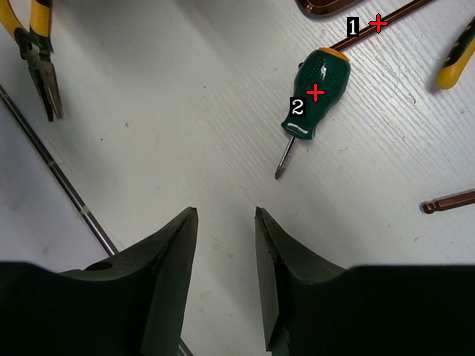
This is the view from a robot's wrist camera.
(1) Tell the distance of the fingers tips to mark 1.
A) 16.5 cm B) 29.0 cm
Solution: A
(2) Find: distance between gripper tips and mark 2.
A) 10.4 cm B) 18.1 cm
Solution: A
